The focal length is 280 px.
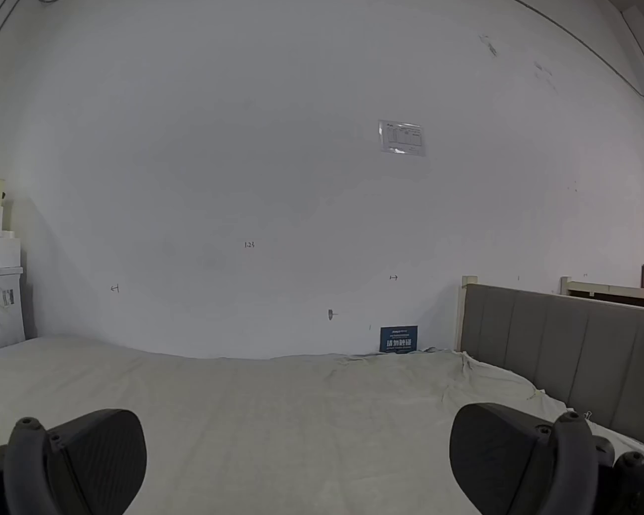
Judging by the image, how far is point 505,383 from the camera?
2.271ft

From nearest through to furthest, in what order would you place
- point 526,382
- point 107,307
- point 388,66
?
point 526,382 < point 107,307 < point 388,66

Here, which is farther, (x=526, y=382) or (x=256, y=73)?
(x=256, y=73)

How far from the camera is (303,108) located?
116.1cm

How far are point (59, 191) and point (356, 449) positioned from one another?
1699 millimetres

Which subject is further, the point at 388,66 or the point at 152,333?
the point at 388,66

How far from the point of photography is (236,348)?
1115mm

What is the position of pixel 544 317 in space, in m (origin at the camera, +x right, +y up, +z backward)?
(0.663, -0.166, -0.661)

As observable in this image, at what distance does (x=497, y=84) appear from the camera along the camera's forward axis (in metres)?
1.289

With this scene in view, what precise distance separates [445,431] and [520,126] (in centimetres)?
165.4

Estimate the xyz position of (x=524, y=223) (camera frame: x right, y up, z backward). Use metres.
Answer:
(1.100, 0.196, -1.288)

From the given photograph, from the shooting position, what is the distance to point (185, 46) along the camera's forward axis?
1.095 meters

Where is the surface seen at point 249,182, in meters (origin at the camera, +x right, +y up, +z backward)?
(-0.301, 0.317, -1.133)

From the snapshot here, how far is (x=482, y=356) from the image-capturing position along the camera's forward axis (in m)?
0.935

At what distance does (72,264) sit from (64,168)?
0.521 meters

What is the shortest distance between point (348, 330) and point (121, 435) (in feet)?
3.792

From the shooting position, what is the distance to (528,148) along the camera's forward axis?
51.29 inches

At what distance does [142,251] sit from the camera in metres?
1.077

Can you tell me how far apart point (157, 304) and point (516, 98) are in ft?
7.448

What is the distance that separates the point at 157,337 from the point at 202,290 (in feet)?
1.033

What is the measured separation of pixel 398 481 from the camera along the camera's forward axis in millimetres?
395

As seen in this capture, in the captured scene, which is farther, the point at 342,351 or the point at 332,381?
the point at 342,351

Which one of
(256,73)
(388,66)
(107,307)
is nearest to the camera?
(107,307)
